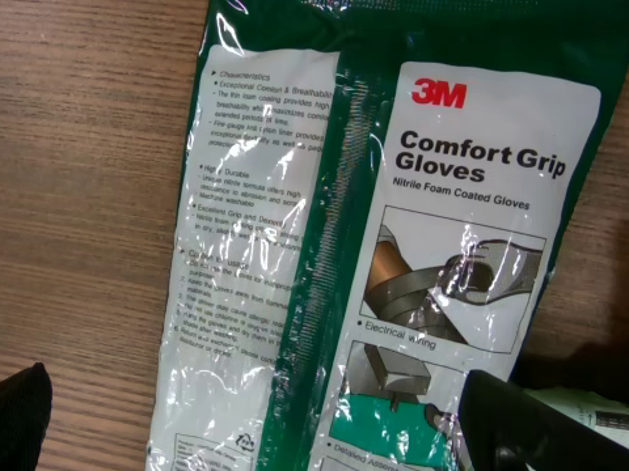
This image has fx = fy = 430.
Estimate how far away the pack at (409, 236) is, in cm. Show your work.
Real size ~ 12.9 cm
Edges: (178, 208), (556, 254)
Apparent size = sqrt((556 - 178)**2 + (254 - 208)**2) = 381 px
Distance = focal length * real size / apparent size = 430 * 12.9 / 381 = 14.6 cm
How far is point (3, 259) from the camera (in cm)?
19.2
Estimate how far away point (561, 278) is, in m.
0.160
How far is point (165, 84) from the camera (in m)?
0.169
